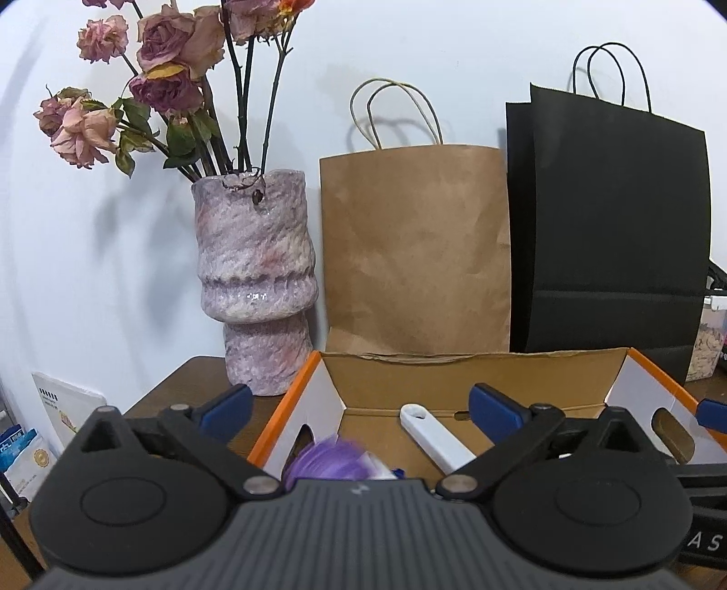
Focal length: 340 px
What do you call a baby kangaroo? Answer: A joey
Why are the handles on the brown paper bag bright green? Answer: They aren't green; the brown bag's handles are a tan, brownish colour.
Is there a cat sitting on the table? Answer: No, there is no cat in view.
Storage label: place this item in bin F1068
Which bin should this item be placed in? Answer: Bin F1068
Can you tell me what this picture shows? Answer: A black gripper with blue pads reaches toward an open box holding a few items, with a vase of dried flowers and two paper bags standing behind it against a pale wall.
Which sits closer to the camera, the cardboard box at [455, 377] or the spot at [368, 238], in this frame? Answer: The cardboard box at [455, 377]
Which is closest to the camera between the spot at [633, 246] and the spot at [186, 280]? Answer: The spot at [633, 246]
